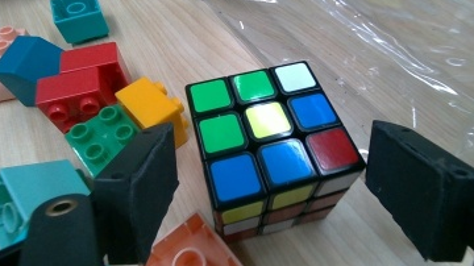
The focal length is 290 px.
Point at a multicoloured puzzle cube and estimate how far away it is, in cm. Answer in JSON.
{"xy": [283, 162], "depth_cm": 10.1}
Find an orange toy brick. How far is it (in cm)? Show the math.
Position in the image: (153, 109)
Endpoints: (130, 84), (186, 140)
Apparent size = √((186 − 130)² + (140 − 84)²) = 79 px
Actual size ≈ 4.3 cm
Distance = focal length × actual size / apparent size = 290 × 4.3 / 79 = 15.8 cm
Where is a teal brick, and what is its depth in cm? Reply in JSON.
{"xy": [29, 185], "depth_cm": 12.5}
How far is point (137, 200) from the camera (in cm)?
6.6
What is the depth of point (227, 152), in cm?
10.3
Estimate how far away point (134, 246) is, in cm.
6.7
